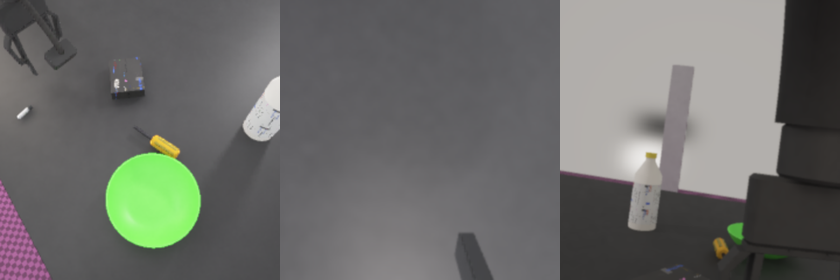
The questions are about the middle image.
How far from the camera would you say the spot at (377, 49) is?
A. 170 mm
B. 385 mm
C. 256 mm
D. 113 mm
D.
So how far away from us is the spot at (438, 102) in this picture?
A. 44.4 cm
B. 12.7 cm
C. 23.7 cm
B.
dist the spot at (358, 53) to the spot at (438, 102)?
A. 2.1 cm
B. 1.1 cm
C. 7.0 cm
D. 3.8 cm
D.
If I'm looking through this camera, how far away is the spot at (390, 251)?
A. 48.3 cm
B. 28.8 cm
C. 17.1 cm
C.
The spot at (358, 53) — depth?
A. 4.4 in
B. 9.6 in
A.
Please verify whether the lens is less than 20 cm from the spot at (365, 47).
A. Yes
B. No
A.
